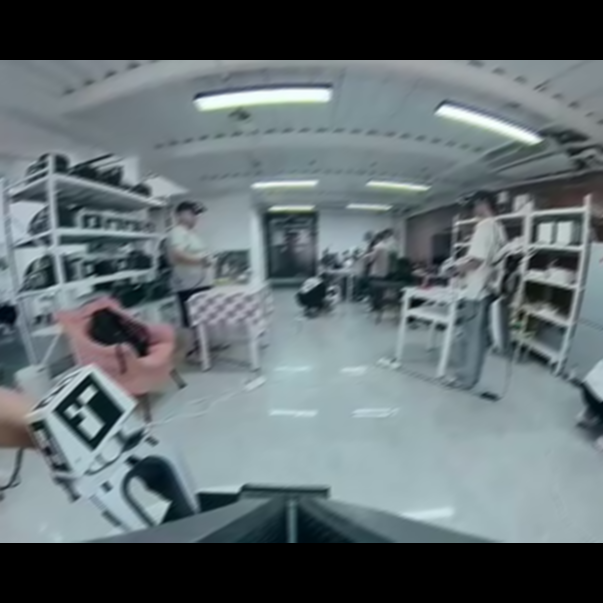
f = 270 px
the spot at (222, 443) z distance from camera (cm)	155
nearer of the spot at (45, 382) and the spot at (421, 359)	spot at (45, 382)
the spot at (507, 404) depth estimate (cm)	193
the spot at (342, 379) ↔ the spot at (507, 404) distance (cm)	155
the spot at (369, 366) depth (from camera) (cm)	281
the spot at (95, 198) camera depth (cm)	248
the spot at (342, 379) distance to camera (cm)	251
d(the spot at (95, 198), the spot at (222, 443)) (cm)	285
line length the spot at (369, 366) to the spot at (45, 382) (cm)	322
